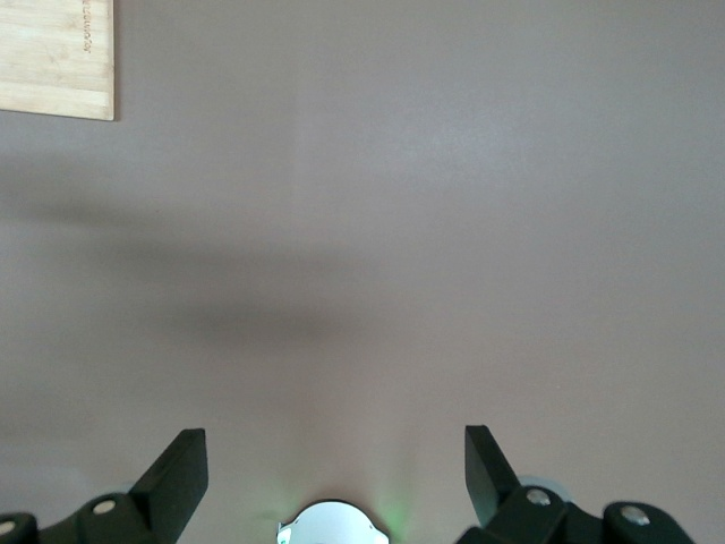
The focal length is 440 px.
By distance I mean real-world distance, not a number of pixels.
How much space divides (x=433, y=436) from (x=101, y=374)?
55.0 centimetres

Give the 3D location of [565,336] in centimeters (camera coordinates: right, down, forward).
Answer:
(30.7, 9.5, 66.8)

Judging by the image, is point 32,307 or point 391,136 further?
point 32,307

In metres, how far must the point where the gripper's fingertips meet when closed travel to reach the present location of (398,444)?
0.60

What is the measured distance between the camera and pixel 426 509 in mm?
739

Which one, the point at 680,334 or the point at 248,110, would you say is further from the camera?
the point at 680,334

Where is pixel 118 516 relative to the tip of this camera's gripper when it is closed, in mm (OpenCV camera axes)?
(-46, -4, -64)

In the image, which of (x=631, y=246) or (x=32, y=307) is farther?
(x=32, y=307)

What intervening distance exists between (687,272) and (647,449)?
0.959 feet

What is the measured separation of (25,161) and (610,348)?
3.025 feet

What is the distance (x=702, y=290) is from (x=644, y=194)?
0.17 metres

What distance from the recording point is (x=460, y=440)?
0.71m

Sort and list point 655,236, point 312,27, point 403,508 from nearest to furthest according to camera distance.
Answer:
point 312,27
point 655,236
point 403,508

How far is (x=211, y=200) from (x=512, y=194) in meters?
0.44

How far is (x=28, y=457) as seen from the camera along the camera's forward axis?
0.74 metres

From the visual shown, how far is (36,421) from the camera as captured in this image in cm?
73.0

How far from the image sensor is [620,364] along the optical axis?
67.4 centimetres

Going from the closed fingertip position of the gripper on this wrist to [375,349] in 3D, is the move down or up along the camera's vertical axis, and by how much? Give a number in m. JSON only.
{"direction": "down", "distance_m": 0.058}

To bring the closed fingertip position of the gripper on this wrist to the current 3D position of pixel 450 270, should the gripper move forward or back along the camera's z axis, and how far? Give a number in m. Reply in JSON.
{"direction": "forward", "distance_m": 0.490}

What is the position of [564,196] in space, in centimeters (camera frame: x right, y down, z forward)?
(28.6, -11.1, 62.5)

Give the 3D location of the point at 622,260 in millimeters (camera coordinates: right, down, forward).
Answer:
(378, -20, 641)

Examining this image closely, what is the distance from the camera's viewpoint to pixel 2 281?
0.68 m

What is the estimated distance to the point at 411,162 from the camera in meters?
0.62

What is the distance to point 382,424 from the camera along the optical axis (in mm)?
709

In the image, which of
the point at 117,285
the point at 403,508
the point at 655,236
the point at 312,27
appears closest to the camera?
the point at 312,27

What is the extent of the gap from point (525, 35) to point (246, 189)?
0.44m

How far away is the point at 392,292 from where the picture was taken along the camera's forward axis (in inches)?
26.12
